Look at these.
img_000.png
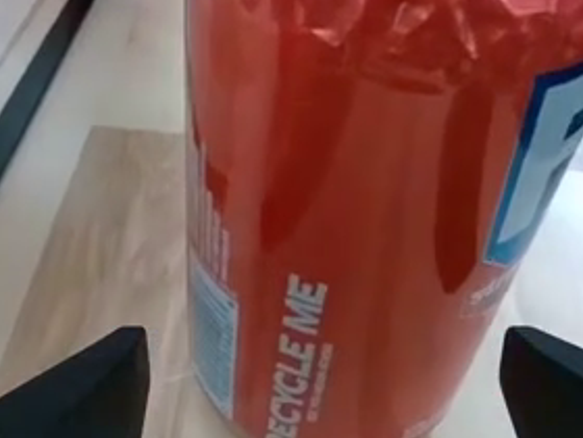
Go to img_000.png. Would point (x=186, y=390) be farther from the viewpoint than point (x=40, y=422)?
Yes

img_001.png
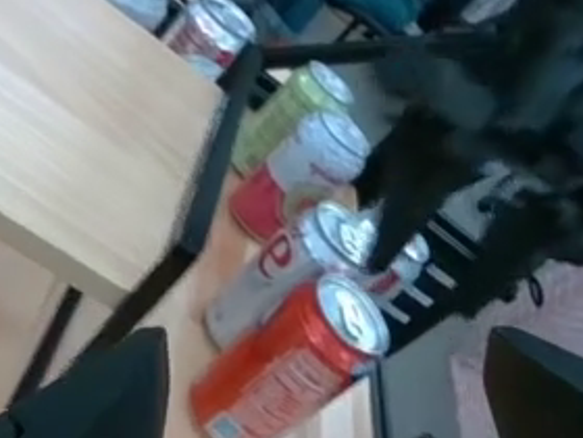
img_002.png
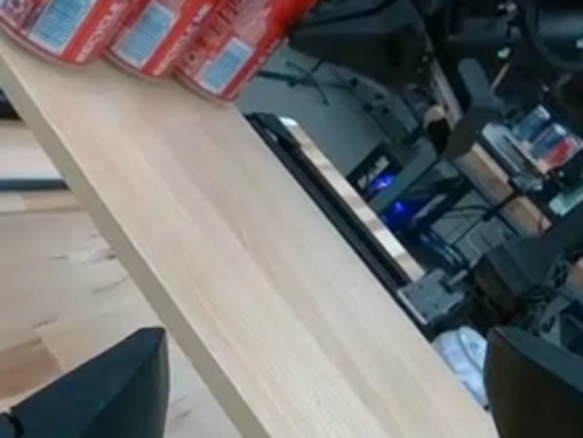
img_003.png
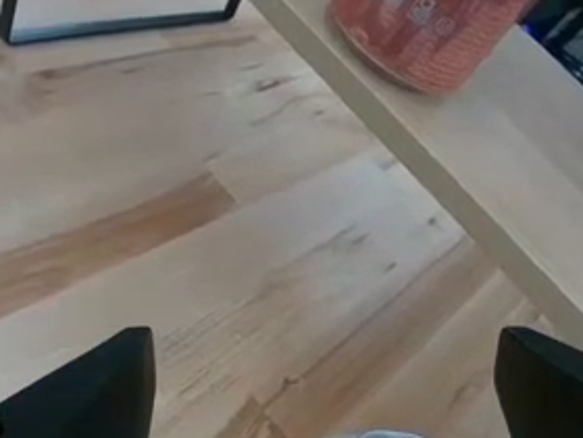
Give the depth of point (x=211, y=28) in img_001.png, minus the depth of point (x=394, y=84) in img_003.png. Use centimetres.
21.9 centimetres

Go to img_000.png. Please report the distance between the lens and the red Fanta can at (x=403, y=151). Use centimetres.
About 8.9 centimetres

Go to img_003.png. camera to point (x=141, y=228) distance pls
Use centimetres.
About 35.9 centimetres

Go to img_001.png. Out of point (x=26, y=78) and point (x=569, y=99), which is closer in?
Point (x=26, y=78)

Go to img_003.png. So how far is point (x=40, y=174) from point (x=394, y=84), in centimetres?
About 18.9 centimetres

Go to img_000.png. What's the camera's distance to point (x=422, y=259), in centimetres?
About 10.2 centimetres

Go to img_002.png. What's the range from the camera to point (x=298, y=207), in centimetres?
About 42.7 centimetres

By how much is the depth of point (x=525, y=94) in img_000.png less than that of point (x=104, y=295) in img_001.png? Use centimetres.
14.7 centimetres

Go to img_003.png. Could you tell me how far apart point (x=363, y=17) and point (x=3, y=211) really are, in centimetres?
About 19.3 centimetres

